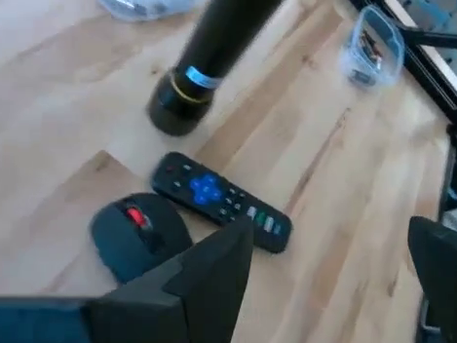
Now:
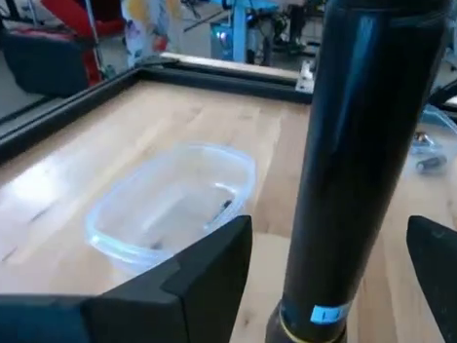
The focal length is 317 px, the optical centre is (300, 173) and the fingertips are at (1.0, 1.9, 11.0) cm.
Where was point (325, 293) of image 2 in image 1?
[205, 63]
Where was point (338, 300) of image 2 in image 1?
[209, 71]
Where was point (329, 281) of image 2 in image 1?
[208, 56]
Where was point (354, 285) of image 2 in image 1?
[226, 69]
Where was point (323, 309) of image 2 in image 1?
[196, 71]
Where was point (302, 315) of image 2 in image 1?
[185, 68]
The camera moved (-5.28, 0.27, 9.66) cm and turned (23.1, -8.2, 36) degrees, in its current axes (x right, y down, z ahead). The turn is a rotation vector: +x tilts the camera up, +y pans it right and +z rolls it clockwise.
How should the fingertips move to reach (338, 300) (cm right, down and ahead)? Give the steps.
In image 1: (209, 71)
Lens distortion: small
Corrected for the turn = (209, 71) rotated by (-23.1, 8.2, -36) degrees = (253, 251)
Disparity in x = 253 - 338 = -85 px
Pixels from centre = 253 - 300 = -47 px
Depth = (focal length * move right - pixels from centre * move ahead) / disparity = (317 * (-5.28) - (-47) * 9.66) / (-85) = (-1673.76 - (-454.02)) / (-85) = -1219.74 / (-85) = 14.3 cm
Right of the camera = (x - centre x) * depth / focal length = (338 - 300) * 14.3 / 317 = 1.7 cm
Down from the camera = (y - centre y) * depth / focal length = (300 - 173) * 14.3 / 317 = 5.7 cm
From the fingertips = (right, down, depth) - fingertips = (1.7, 5.7, 14.3) - (1.0, 1.9, 11.0) = (0.7, 3.8, 3.3) cm
Between the fingers? no
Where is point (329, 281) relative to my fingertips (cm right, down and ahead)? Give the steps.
In image 1: (208, 56)
Lens distortion: small
Corrected for the turn = (208, 56) rotated by (-23.1, 8.2, -36) degrees = (246, 240)
Disparity in x = 246 - 329 = -83 px
Pixels from centre = 246 - 300 = -54 px
Depth = (focal length * move right - pixels from centre * move ahead) / disparity = (317 * (-5.28) - (-54) * 9.66) / (-83) = (-1673.76 - (-521.64)) / (-83) = -1152.12 / (-83) = 13.9 cm
Right of the camera = (x - centre x) * depth / focal length = (329 - 300) * 13.9 / 317 = 1.3 cm
Down from the camera = (y - centre y) * depth / focal length = (281 - 173) * 13.9 / 317 = 4.7 cm
From the fingertips = (right, down, depth) - fingertips = (1.3, 4.7, 13.9) - (1.0, 1.9, 11.0) = (0.3, 2.8, 2.9) cm
Between the fingers? no
